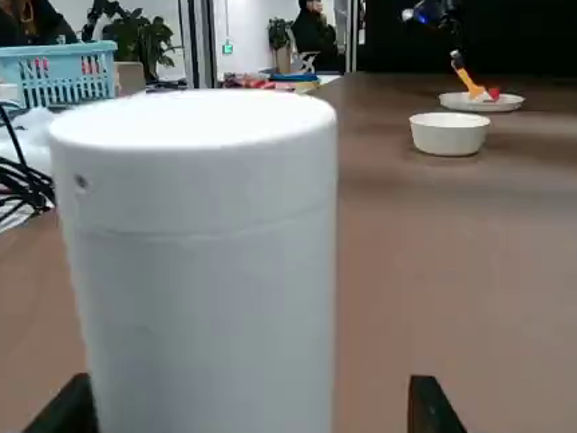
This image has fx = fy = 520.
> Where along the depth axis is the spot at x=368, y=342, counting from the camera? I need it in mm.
334 millimeters
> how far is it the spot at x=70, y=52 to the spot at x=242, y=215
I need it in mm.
1247 millimeters
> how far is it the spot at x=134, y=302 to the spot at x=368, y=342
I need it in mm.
260 millimeters
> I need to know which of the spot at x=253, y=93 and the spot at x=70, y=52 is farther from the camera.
The spot at x=70, y=52
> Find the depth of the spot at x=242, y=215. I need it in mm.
90 millimeters
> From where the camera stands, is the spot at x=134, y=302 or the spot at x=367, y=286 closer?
The spot at x=134, y=302
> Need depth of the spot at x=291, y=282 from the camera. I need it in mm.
101 millimeters
